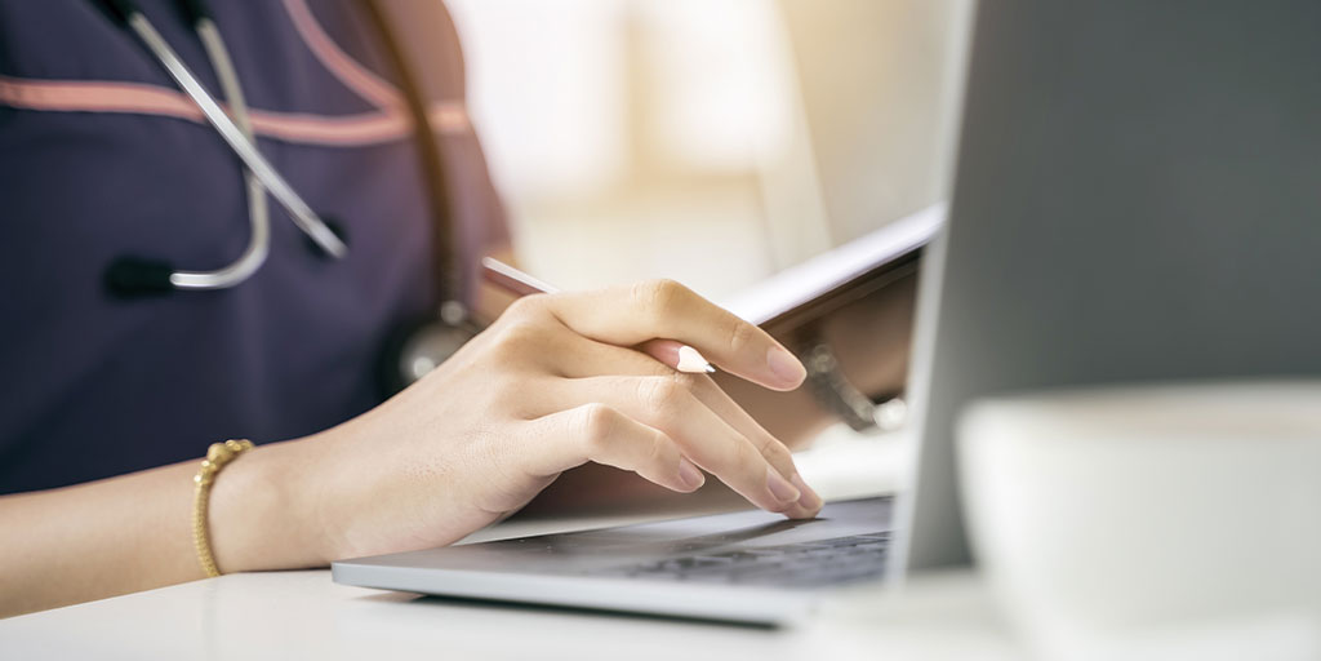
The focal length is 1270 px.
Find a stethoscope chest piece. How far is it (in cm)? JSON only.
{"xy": [426, 345], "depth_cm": 53.8}
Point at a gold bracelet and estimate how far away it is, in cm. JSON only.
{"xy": [205, 496], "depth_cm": 33.8}
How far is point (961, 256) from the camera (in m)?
0.175
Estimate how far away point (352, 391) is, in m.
0.596
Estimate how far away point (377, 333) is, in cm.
61.1
